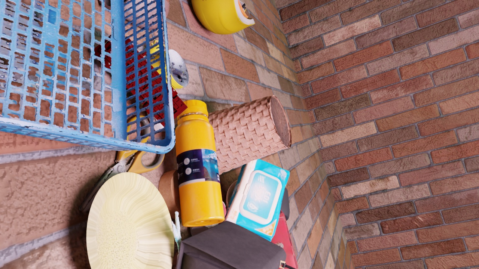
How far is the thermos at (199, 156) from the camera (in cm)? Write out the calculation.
Opposite edges: (187, 100), (204, 226)
Physical size across the view ≈ 24.2 cm
Size in pixels = sqrt((204 - 187)^2 + (226 - 100)^2) = 127 px
Focal length ≈ 340 px
Depth = focal length * physical size / size in pixels = 340 * 24.2 / 127 = 64.8 cm
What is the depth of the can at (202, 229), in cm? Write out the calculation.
Opposite edges: (191, 235), (226, 208)
Physical size across the view ≈ 9.2 cm
Size in pixels = sqrt((226 - 191)^2 + (235 - 208)^2) = 44 px
Depth = focal length * physical size / size in pixels = 340 * 9.2 / 44 = 71.1 cm
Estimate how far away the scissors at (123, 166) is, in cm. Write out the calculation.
Opposite edges: (79, 209), (164, 154)
Physical size across the view ≈ 16.0 cm
Size in pixels = sqrt((164 - 79)^2 + (209 - 154)^2) = 101 px
Depth = focal length * physical size / size in pixels = 340 * 16.0 / 101 = 53.9 cm
